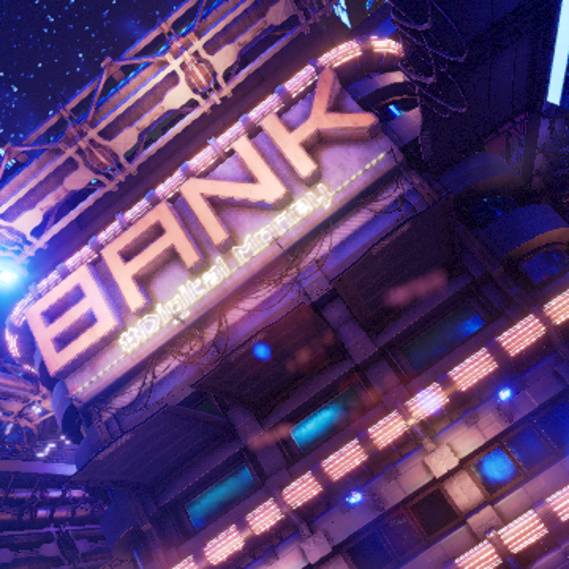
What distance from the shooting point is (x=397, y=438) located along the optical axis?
15.5m

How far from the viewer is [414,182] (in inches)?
749

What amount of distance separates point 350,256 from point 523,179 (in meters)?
8.18

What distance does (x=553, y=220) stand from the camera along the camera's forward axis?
18.0 m

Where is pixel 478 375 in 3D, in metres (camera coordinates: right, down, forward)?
(6.07, 2.85, 15.07)

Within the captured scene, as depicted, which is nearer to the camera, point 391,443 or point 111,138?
point 391,443

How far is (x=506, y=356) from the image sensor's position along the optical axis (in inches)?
586

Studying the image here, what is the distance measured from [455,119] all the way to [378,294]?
242 inches

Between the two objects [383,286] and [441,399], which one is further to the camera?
[383,286]

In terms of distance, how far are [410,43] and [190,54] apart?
9.49 metres

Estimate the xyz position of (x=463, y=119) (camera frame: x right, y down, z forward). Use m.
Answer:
(5.95, -5.26, 17.26)

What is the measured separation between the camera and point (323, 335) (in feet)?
52.2

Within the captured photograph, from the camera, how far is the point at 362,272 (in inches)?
583

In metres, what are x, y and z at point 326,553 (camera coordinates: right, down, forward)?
(1.35, 8.76, 15.16)

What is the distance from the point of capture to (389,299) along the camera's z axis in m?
17.0

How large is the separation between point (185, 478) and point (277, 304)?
735 cm

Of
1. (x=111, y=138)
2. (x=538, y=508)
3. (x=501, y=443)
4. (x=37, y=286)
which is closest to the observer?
(x=538, y=508)

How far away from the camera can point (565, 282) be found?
52.7ft

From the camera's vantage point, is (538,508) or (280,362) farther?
(280,362)

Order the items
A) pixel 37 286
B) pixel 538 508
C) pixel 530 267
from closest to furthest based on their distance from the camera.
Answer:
pixel 538 508
pixel 530 267
pixel 37 286

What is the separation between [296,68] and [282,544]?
2099 centimetres

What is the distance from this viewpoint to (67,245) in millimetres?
26893

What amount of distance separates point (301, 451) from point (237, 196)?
972cm
